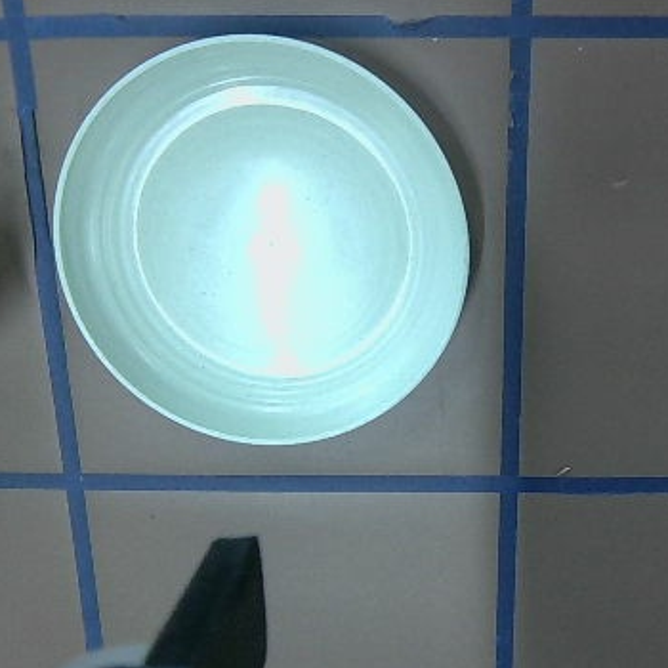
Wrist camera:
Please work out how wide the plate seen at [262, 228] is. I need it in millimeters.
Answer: ~196 mm
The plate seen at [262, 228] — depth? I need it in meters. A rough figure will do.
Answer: ~0.44 m
